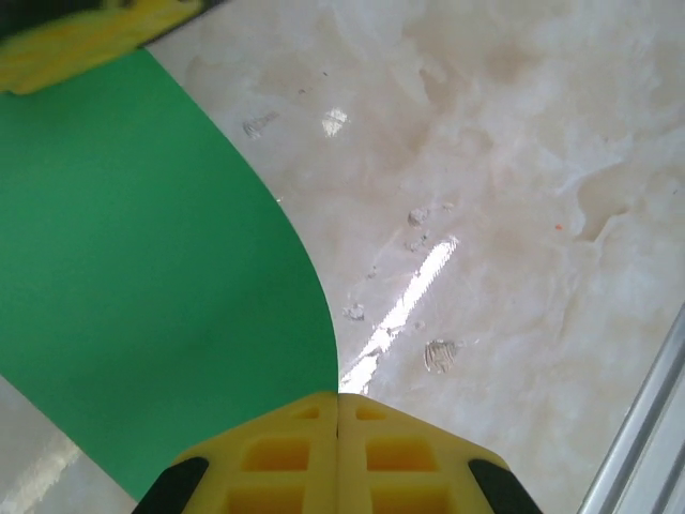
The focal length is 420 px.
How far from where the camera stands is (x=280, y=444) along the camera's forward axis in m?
0.071

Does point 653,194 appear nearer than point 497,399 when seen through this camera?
No

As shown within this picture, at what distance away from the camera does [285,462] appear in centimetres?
7.3

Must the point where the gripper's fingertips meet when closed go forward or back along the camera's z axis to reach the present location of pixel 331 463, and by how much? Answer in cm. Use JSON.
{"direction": "back", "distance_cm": 3.1}

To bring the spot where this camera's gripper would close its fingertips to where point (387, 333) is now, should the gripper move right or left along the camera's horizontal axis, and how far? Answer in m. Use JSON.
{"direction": "right", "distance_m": 0.020}

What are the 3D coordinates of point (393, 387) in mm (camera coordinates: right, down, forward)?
(23, 50, 167)

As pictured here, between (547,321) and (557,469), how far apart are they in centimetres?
6.8

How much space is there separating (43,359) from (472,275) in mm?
158

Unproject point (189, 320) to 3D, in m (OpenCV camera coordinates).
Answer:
(-0.048, 0.020, 0.139)

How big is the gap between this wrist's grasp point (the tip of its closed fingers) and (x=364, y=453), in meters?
0.028

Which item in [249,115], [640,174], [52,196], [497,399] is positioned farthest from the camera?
[640,174]

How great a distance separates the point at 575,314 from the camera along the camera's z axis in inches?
7.70

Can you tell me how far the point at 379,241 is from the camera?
167mm

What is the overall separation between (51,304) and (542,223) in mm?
194

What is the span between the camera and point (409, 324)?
170 millimetres

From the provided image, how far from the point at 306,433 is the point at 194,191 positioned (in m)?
0.097

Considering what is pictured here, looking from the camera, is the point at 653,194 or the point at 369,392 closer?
the point at 369,392

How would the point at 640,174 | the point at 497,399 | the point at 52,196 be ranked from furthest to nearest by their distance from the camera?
the point at 640,174, the point at 497,399, the point at 52,196

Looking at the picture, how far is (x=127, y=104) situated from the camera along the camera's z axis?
0.446ft

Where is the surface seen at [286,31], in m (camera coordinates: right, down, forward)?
(-0.019, -0.086, 0.157)

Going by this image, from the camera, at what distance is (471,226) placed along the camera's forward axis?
0.180m

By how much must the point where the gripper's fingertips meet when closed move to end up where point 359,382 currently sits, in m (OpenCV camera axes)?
(0.008, 0.013, 0.069)

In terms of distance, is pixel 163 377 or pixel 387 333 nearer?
pixel 163 377

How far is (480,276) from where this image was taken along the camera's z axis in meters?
0.180

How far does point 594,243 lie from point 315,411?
0.179 m

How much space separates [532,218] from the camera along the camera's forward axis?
189mm
